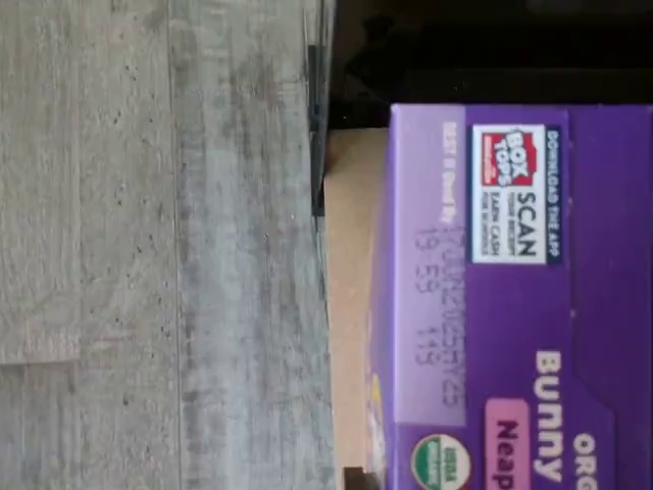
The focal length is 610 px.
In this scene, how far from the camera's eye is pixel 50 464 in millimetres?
358

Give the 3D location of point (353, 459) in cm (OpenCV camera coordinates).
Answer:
(0.9, 9.8, 29.8)

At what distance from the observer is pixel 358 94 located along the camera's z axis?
0.911ft

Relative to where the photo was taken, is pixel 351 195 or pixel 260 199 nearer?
pixel 351 195

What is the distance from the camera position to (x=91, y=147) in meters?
0.381

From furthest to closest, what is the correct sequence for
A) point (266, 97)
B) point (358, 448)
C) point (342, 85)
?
point (266, 97) → point (358, 448) → point (342, 85)

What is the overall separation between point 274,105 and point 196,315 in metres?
0.141

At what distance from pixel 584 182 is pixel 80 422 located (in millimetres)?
334

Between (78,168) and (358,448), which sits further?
(78,168)

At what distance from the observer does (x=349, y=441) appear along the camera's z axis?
300mm

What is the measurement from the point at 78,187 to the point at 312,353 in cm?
17.5

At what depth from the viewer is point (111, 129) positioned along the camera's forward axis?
1.256ft

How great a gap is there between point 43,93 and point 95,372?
17.4 cm

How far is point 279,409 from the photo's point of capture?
36.9cm

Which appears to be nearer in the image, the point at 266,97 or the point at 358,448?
the point at 358,448

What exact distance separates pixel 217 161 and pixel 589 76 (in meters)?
0.218

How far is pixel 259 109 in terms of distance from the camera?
39.0cm

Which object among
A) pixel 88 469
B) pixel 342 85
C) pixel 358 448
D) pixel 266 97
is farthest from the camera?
pixel 266 97

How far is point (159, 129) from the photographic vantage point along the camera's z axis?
385mm

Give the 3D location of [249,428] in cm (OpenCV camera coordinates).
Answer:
(-5.1, 10.2, 36.7)

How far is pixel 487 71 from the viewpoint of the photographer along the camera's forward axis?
0.861 feet

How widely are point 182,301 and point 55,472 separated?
0.120 meters

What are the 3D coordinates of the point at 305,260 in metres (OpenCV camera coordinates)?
(-0.018, 0.003, 0.381)
